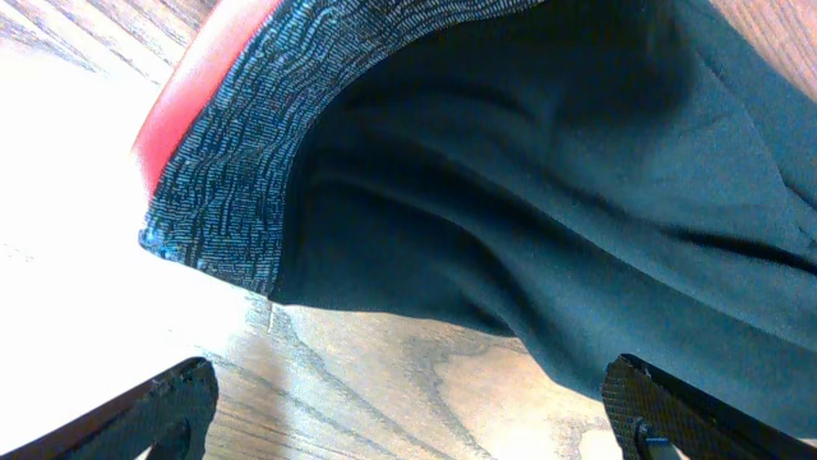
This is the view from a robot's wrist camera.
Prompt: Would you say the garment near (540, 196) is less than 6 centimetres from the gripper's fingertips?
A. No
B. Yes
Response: A.

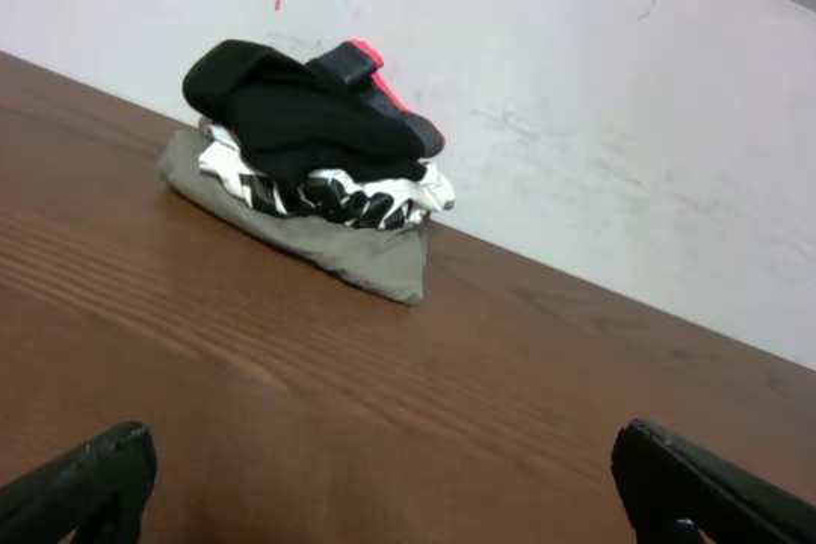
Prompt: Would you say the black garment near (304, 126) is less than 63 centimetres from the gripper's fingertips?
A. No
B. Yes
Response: B.

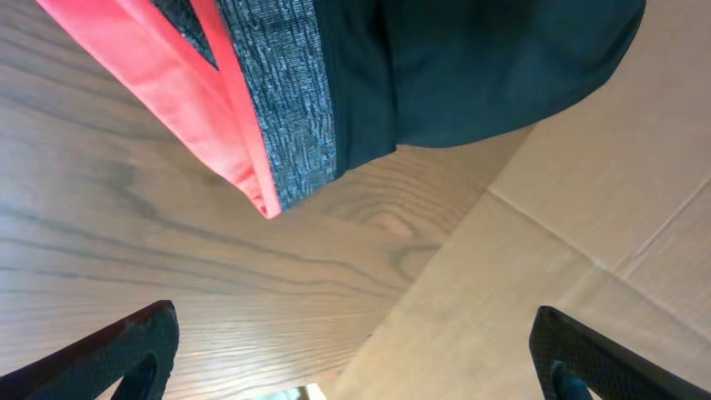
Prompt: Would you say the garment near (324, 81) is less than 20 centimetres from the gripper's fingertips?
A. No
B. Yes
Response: B.

